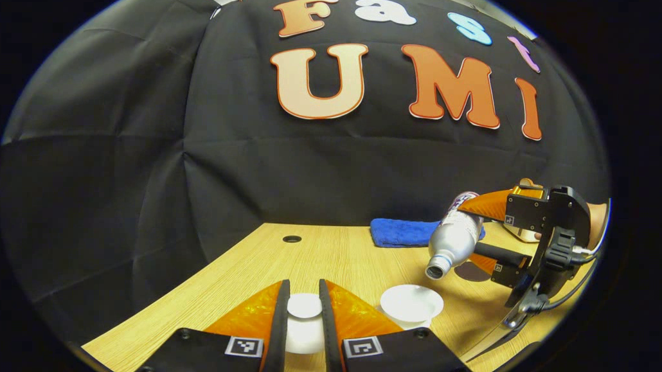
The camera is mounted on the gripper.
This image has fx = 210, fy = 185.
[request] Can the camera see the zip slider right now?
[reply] no
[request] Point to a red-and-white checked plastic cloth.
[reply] red-and-white checked plastic cloth not visible
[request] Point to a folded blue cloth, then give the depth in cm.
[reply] <399, 231>, 57 cm
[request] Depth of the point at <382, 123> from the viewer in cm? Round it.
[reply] 60 cm
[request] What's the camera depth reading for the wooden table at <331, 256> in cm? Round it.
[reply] 47 cm
